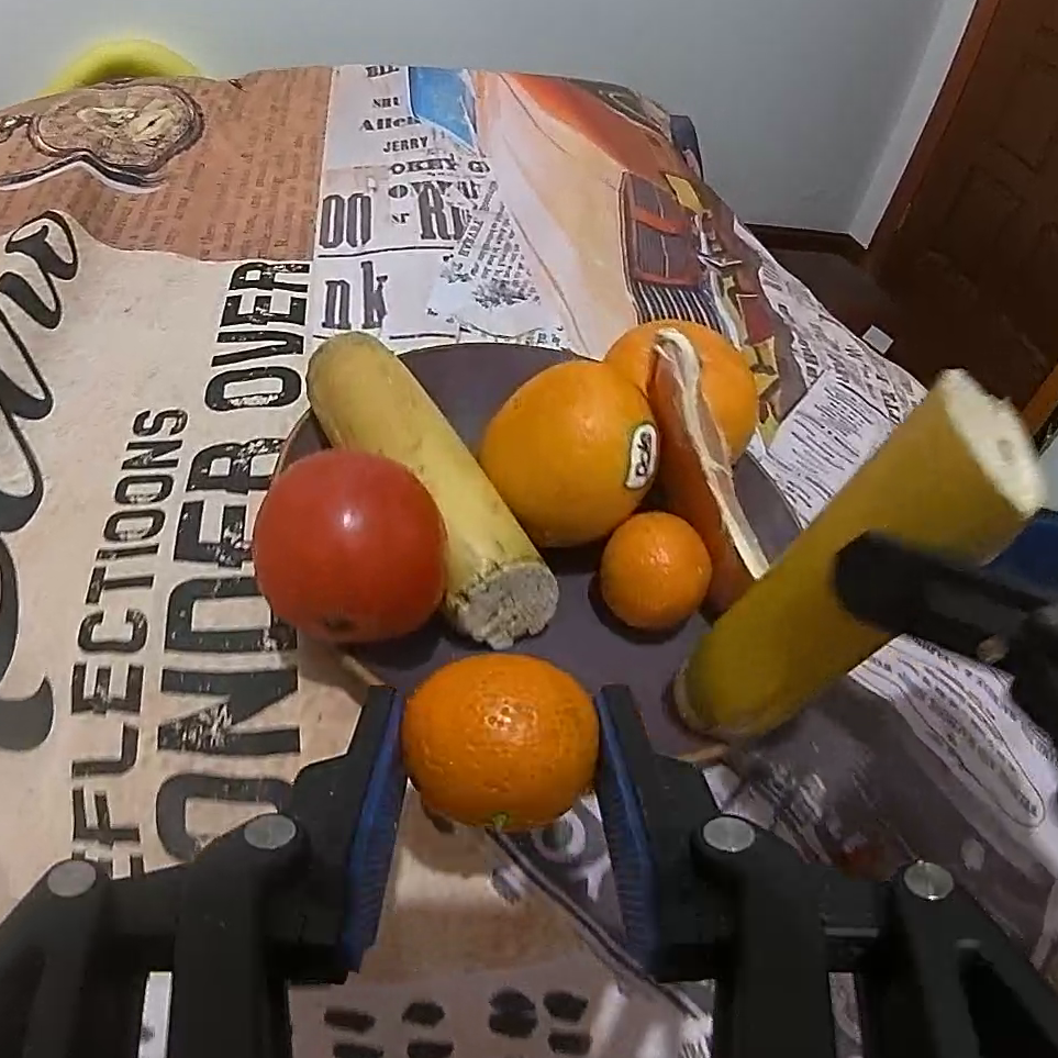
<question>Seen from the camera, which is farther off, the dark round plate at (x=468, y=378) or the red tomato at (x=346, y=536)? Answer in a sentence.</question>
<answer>Of the dark round plate at (x=468, y=378) and the red tomato at (x=346, y=536), the more distant from the viewpoint is the dark round plate.</answer>
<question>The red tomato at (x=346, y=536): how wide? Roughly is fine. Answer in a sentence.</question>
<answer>A gripper closing on the red tomato at (x=346, y=536) needs an opening of about 5 centimeters.</answer>
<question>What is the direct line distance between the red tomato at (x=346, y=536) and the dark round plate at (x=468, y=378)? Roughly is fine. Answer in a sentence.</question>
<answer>Taking depth into account, the red tomato at (x=346, y=536) and the dark round plate at (x=468, y=378) are 14 centimeters apart.</answer>
